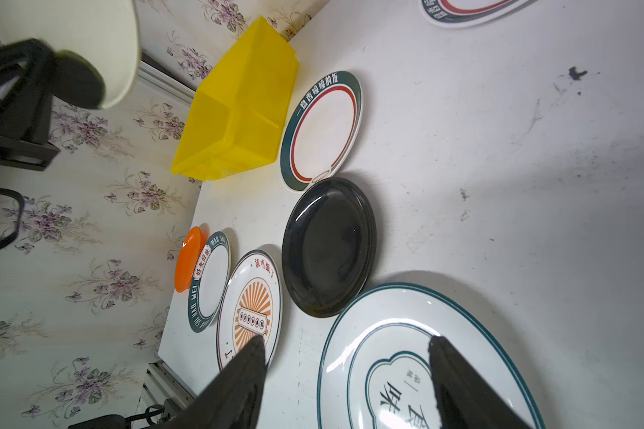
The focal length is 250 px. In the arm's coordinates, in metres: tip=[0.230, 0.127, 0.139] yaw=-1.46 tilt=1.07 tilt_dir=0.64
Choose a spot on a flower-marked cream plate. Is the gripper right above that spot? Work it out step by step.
Flower-marked cream plate: at (375, 384)
Spot straight below the gripper: (454, 332)
Gap right in the picture ≈ -0.082 m
Gap up in the picture ≈ -0.042 m
Picture right, in the arm's axes = (cos(yaw), sin(yaw)) = (cos(-1.46), sin(-1.46)) = (0.111, -0.994)
Picture up, in the arm's axes = (-sin(yaw), cos(yaw)) = (0.994, 0.111)
Move = gap right × picture right + gap up × picture up = -0.082 × (0.111, -0.994) + (-0.042) × (0.994, 0.111) = (-0.051, 0.077) m
Target = tip + move = (0.230, 0.127) + (-0.051, 0.077) = (0.179, 0.204) m
Distance to move = √((-0.051)² + 0.077²) = 0.092 m
Lined up (within 0.02 m)? 0.092 ≥ 0.02, so no
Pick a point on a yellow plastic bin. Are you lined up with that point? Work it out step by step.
Yellow plastic bin: at (231, 135)
Spot straight below the gripper: (454, 332)
Gap right in the picture ≈ -0.275 m
Gap up in the picture ≈ 0.261 m
Picture right, in the arm's axes = (cos(yaw), sin(yaw)) = (cos(-1.46), sin(-1.46)) = (0.111, -0.994)
Picture up, in the arm's axes = (-sin(yaw), cos(yaw)) = (0.994, 0.111)
Move = gap right × picture right + gap up × picture up = -0.275 × (0.111, -0.994) + 0.261 × (0.994, 0.111) = (0.229, 0.302) m
Target = tip + move = (0.230, 0.127) + (0.229, 0.302) = (0.459, 0.429) m
Distance to move = √(0.229² + 0.302²) = 0.379 m
Lined up (within 0.02 m)? 0.379 ≥ 0.02, so no
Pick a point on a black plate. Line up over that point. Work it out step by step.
Black plate: at (329, 245)
Spot straight below the gripper: (454, 332)
Gap right in the picture ≈ -0.139 m
Gap up in the picture ≈ 0.087 m
Picture right, in the arm's axes = (cos(yaw), sin(yaw)) = (cos(-1.46), sin(-1.46)) = (0.111, -0.994)
Picture up, in the arm's axes = (-sin(yaw), cos(yaw)) = (0.994, 0.111)
Move = gap right × picture right + gap up × picture up = -0.139 × (0.111, -0.994) + 0.087 × (0.994, 0.111) = (0.071, 0.148) m
Target = tip + move = (0.230, 0.127) + (0.071, 0.148) = (0.301, 0.275) m
Distance to move = √(0.071² + 0.148²) = 0.164 m
Lined up before the move (within 0.02 m)? 0.164 ≥ 0.02, so no
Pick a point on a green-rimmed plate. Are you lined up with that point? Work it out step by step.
Green-rimmed plate: at (324, 122)
Spot straight below the gripper: (454, 332)
Gap right in the picture ≈ -0.150 m
Gap up in the picture ≈ 0.268 m
Picture right, in the arm's axes = (cos(yaw), sin(yaw)) = (cos(-1.46), sin(-1.46)) = (0.111, -0.994)
Picture up, in the arm's axes = (-sin(yaw), cos(yaw)) = (0.994, 0.111)
Move = gap right × picture right + gap up × picture up = -0.150 × (0.111, -0.994) + 0.268 × (0.994, 0.111) = (0.250, 0.179) m
Target = tip + move = (0.230, 0.127) + (0.250, 0.179) = (0.480, 0.306) m
Distance to move = √(0.250² + 0.179²) = 0.307 m
Lined up (within 0.02 m)? 0.307 ≥ 0.02, so no
